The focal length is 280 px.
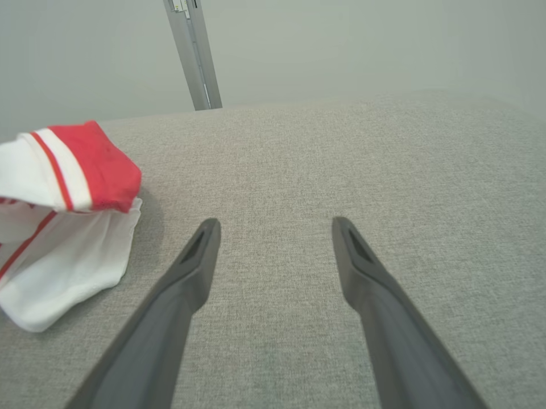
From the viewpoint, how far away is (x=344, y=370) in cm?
13.8

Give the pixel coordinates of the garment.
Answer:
[32, 222]

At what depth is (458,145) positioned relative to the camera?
0.902ft

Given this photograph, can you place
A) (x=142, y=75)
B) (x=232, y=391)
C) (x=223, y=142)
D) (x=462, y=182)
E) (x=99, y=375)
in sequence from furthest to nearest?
(x=142, y=75), (x=223, y=142), (x=462, y=182), (x=232, y=391), (x=99, y=375)

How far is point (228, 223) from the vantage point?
212 mm

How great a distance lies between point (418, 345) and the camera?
6.2 centimetres

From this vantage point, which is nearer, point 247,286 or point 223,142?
point 247,286

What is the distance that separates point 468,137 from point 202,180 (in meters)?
0.271

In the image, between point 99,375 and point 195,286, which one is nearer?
point 99,375

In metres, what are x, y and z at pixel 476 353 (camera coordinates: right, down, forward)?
(0.103, 0.075, 0.140)

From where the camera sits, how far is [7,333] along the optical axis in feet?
0.530

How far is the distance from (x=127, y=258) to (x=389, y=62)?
65.9 cm

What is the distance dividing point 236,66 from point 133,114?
0.289 meters

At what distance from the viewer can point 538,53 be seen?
588 millimetres

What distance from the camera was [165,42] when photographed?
58.5 centimetres

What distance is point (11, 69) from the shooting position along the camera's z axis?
0.601 meters

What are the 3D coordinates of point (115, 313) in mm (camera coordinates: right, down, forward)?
(-97, 67, 167)

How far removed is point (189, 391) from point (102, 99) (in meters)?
0.735
